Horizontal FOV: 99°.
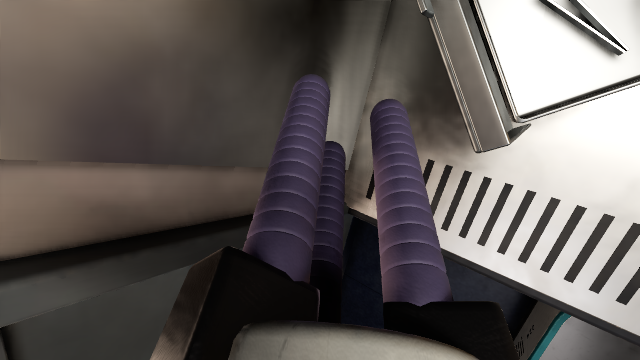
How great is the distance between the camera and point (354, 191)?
303 millimetres

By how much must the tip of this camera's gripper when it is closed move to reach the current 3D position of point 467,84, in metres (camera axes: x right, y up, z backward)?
(0.051, 0.008, 0.021)

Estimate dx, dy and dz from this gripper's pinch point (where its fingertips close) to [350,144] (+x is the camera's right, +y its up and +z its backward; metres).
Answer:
(0.020, 0.005, -0.148)

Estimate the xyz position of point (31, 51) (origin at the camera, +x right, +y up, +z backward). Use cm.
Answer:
(-8.1, 3.6, -7.6)

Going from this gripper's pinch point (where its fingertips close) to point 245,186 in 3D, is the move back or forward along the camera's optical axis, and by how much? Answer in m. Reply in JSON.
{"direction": "forward", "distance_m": 0.039}

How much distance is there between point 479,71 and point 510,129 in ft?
0.291

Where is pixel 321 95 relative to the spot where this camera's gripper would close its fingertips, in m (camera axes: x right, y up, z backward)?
(-0.011, 0.001, 0.029)

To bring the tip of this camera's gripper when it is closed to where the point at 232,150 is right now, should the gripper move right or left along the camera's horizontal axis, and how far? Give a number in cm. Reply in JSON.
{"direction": "left", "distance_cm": 6.0}

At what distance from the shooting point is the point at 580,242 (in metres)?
0.209

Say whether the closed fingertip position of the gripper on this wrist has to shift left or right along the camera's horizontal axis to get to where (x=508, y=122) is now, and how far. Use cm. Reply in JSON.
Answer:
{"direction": "right", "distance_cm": 11.1}

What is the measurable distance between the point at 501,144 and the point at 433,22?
0.060 m

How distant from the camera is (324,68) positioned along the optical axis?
19.8 cm

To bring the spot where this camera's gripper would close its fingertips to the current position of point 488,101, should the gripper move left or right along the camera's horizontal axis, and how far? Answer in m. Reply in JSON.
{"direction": "right", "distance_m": 0.057}

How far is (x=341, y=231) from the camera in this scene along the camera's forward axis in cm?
10.9

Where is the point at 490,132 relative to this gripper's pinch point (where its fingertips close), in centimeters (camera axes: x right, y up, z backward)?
(5.9, -1.3, 2.3)

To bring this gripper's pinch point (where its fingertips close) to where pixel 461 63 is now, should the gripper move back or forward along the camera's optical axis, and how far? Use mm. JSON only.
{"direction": "back", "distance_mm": 22}

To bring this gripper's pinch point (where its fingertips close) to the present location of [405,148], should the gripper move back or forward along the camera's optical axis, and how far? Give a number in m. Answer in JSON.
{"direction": "back", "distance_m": 0.039}

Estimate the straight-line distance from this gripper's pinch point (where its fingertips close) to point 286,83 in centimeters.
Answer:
5.3

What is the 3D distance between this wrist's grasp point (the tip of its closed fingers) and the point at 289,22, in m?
0.065
